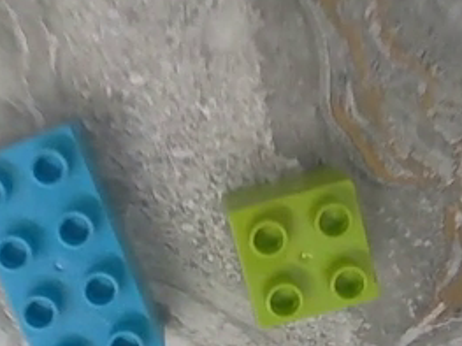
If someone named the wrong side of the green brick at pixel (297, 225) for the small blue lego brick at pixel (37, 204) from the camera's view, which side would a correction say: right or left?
Left.

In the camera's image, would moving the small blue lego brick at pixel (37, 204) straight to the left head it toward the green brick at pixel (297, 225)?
No.

